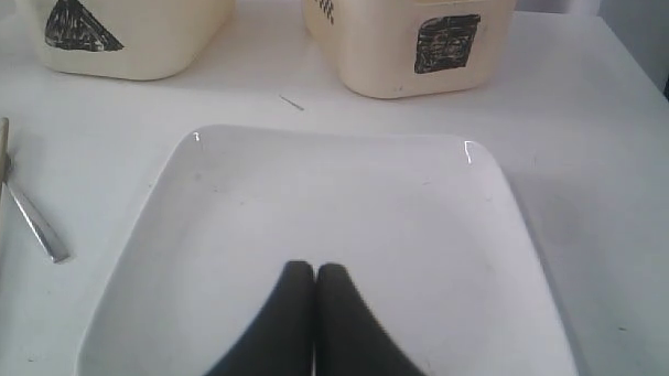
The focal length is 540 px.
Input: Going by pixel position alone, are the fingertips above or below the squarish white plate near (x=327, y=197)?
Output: Below.
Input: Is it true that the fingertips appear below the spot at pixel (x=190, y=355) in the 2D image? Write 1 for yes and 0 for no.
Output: 0.
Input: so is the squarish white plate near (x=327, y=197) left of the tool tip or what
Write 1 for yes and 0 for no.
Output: 0
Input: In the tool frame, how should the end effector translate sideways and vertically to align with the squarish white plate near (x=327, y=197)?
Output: Right: 0.013 m and down: 0.097 m.
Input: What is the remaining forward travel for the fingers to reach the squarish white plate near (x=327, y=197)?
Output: 0.262 m.
